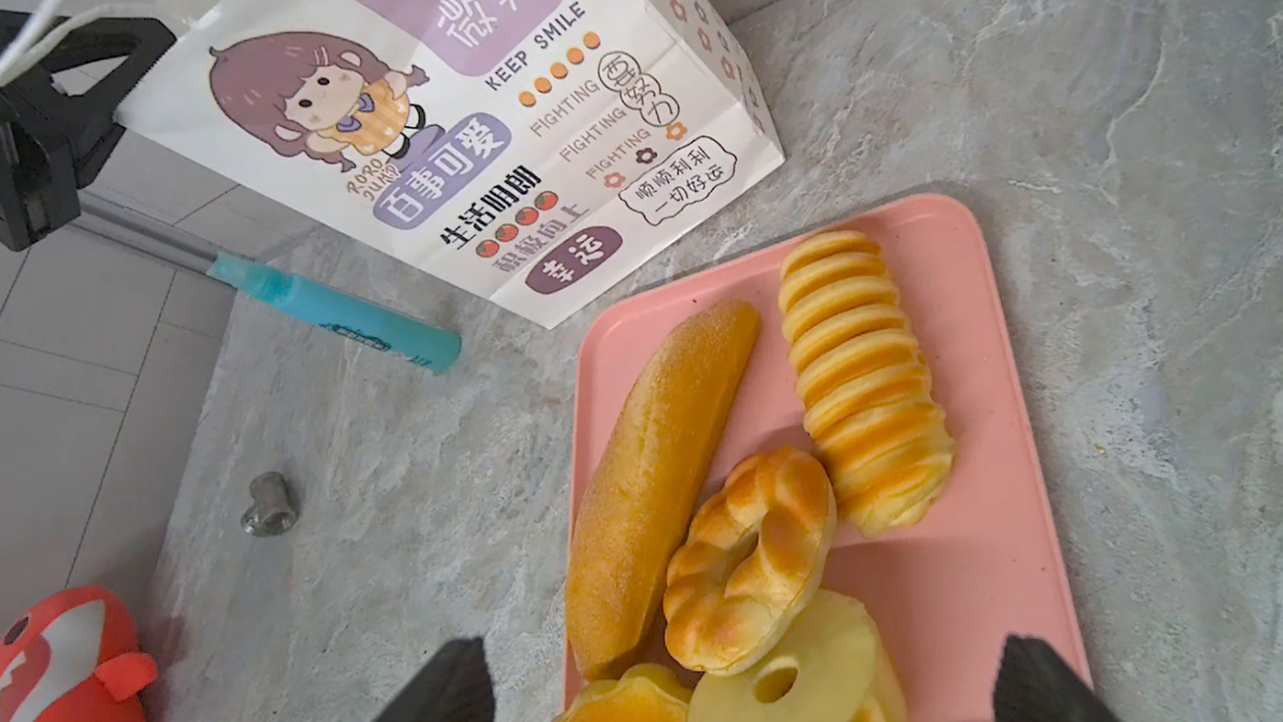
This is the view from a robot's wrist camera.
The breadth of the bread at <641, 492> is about 0.05 m.
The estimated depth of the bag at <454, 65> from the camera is 0.34 m.
